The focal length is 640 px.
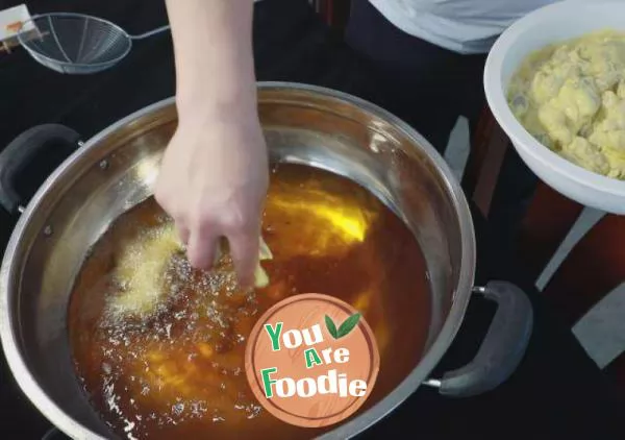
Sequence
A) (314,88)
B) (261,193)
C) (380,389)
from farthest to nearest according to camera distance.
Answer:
(314,88), (380,389), (261,193)

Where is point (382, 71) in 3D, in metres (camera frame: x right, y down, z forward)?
(0.08, -0.16, 0.70)

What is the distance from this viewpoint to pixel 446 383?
41cm

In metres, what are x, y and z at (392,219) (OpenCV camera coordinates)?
(0.07, 0.00, 0.59)

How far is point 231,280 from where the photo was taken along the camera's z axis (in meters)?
0.53

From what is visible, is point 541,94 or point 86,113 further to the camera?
point 86,113

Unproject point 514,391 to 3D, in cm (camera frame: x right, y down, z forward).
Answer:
(15, 13, 48)

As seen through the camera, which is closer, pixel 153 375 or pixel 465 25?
pixel 153 375

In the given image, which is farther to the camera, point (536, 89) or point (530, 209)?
point (530, 209)

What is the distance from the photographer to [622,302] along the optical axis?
3.27ft

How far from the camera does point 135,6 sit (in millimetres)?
730

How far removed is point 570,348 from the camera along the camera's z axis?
50cm

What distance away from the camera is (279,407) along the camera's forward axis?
18.8 inches

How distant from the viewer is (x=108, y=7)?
730 mm

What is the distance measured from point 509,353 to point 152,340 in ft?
0.89

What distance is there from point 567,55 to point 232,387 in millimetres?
387

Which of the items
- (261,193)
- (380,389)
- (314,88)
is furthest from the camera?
(314,88)

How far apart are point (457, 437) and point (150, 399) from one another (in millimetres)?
229

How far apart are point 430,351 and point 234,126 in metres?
0.19

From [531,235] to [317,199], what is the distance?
25 centimetres

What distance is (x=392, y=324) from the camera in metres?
0.52

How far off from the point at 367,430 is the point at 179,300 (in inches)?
8.2

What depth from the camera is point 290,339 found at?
0.51 m
